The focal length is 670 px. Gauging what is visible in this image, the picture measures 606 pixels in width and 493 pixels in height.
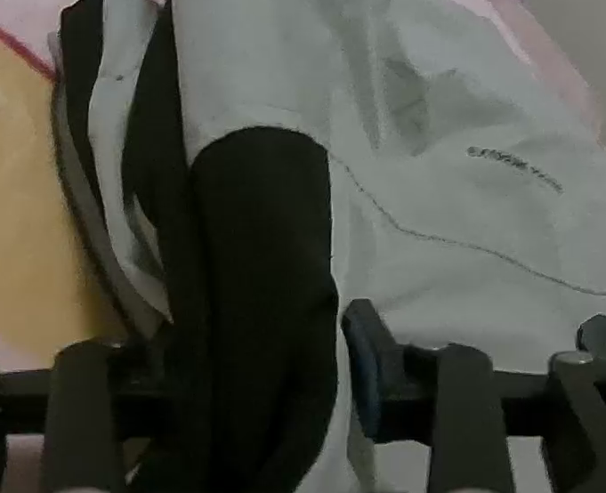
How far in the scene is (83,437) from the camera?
76 millimetres

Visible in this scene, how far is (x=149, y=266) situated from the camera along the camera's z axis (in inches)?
5.40

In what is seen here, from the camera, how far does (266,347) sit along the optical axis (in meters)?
0.118

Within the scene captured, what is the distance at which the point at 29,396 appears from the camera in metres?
0.093

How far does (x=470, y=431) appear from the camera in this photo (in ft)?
0.263

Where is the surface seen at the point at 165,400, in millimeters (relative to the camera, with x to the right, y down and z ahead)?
(-22, 25, 104)

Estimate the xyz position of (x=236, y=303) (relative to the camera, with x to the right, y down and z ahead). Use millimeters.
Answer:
(-12, 10, 121)

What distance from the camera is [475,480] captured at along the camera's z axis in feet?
0.226

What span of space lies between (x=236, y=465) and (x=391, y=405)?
0.031 m

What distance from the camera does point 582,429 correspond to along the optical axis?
3.09 inches

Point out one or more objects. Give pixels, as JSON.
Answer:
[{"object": "pale grey-green jacket", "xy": [446, 145]}]

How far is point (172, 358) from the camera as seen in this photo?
11.2 centimetres
